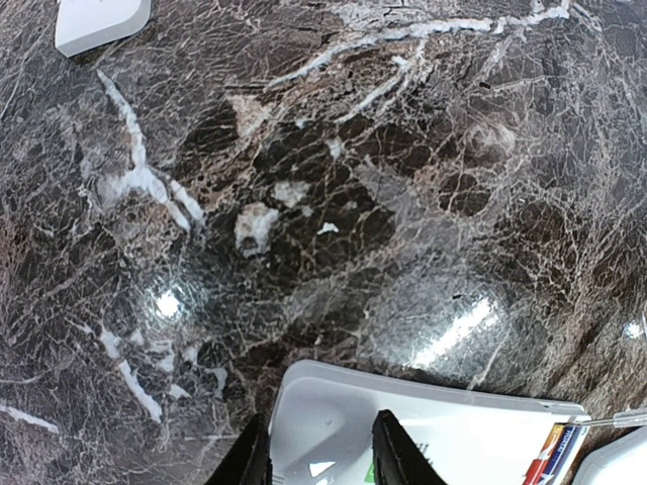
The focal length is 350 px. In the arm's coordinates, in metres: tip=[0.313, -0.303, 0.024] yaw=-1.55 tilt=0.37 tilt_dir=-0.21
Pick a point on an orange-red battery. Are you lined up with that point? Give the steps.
Orange-red battery: pixel (538, 465)
Spot straight below the gripper: (322, 425)
Offset right in the picture ~ 0.090 m
Offset up in the picture ~ -0.040 m
Picture right, in the arm's axes = (cos(yaw), sin(yaw)) = (cos(-1.55), sin(-1.55)) = (0.021, -1.000)
Picture up, in the arm's axes = (-sin(yaw), cos(yaw)) = (1.000, 0.021)
Move = offset right * picture right + offset up * picture up = 0.090 * (0.021, -1.000) + (-0.040) * (1.000, 0.021) = (-0.038, -0.091) m
New position = tip + move = (0.313, -0.303) + (-0.038, -0.091) = (0.275, -0.394) m
Length of the move = sqrt((-0.038)**2 + (-0.091)**2) = 0.099 m
Lined up (within 0.02 m)? 0.099 >= 0.02, so no
